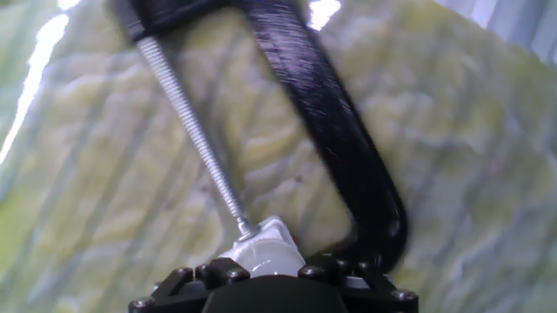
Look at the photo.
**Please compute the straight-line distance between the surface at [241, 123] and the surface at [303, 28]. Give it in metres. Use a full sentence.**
The surface at [303, 28] lies at a distance from the surface at [241, 123] of about 0.094 meters.

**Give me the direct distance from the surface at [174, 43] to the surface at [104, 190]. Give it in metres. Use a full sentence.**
A straight line from the surface at [174, 43] to the surface at [104, 190] would be 0.137 meters long.

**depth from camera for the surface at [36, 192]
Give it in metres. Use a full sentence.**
Along the camera's viewing axis, the surface at [36, 192] is 0.332 meters out.

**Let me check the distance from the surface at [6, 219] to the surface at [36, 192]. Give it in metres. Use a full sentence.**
The 3D distance between the surface at [6, 219] and the surface at [36, 192] comes to 0.035 meters.

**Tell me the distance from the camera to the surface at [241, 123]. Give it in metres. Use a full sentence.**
The surface at [241, 123] appears at a camera distance of 0.336 meters.

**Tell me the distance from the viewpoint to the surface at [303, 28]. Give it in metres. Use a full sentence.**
The surface at [303, 28] is at a depth of 0.323 meters.

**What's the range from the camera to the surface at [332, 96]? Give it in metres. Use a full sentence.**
From where the picture was taken, the surface at [332, 96] is about 0.326 meters away.

